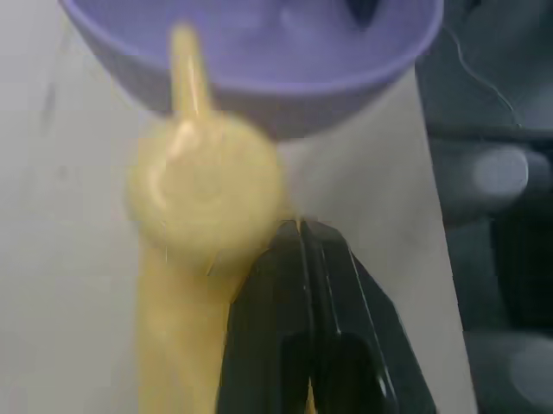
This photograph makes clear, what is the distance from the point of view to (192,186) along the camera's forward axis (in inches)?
2.67

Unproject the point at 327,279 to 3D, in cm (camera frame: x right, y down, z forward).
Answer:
(1.0, 1.4, 6.5)

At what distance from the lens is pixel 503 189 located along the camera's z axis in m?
0.446

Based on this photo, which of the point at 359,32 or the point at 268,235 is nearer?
the point at 268,235

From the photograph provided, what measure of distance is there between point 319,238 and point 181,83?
0.155ft

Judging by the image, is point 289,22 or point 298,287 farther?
point 289,22

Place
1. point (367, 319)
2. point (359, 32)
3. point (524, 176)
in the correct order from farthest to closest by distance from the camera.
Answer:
1. point (524, 176)
2. point (359, 32)
3. point (367, 319)

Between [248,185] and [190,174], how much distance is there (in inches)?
0.47

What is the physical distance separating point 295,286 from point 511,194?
49.0cm

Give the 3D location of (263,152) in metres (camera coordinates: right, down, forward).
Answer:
(-0.003, -0.012, 0.075)

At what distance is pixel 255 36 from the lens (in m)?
0.175

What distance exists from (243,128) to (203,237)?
0.085 ft

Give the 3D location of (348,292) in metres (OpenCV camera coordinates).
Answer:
(0.014, 0.016, 0.064)

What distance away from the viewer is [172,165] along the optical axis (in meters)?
0.069

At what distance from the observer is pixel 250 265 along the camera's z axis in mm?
71

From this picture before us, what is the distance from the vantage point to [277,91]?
0.087 meters

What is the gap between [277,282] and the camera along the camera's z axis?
6.3 centimetres

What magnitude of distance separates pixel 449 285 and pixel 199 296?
24.7 cm

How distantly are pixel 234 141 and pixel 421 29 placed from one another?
0.080 m

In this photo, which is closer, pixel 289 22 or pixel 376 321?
pixel 376 321

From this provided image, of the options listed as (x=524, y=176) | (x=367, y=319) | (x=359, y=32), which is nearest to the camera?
(x=367, y=319)

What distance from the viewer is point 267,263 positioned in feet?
0.222

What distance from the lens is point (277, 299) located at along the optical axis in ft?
0.199
